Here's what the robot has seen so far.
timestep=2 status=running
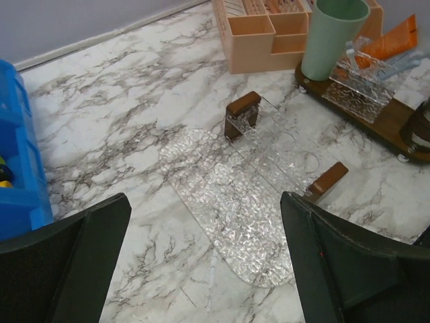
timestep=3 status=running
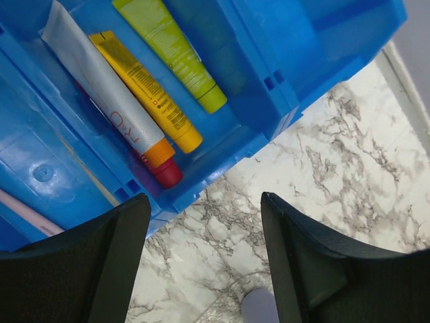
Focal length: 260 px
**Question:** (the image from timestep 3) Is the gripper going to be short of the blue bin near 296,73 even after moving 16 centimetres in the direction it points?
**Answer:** Yes.

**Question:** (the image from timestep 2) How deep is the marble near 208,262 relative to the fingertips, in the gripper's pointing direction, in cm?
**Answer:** About 4.6 centimetres.

